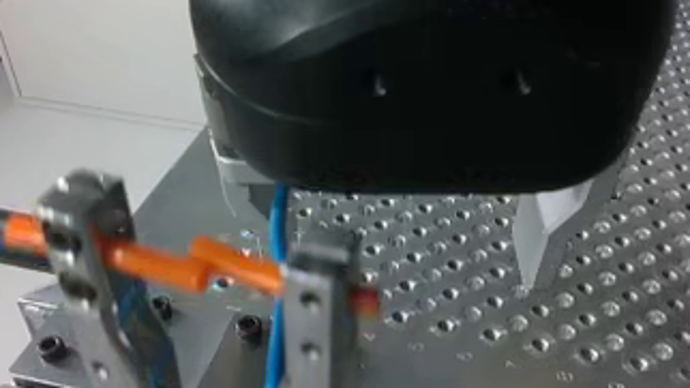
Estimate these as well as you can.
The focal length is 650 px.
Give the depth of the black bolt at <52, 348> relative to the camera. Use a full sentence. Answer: The distance between the lens and the black bolt at <52, 348> is 0.256 metres.
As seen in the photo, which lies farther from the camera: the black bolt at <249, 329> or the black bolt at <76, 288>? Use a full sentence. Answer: Measured from the camera, the farther of the black bolt at <249, 329> and the black bolt at <76, 288> is the black bolt at <249, 329>.
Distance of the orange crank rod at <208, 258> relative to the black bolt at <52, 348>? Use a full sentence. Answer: The orange crank rod at <208, 258> lies at a distance from the black bolt at <52, 348> of about 0.219 metres.
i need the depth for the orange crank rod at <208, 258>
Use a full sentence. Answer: Measured from the camera, the orange crank rod at <208, 258> is 0.067 metres away.
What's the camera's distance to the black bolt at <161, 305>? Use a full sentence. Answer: Measured from the camera, the black bolt at <161, 305> is 0.281 metres away.
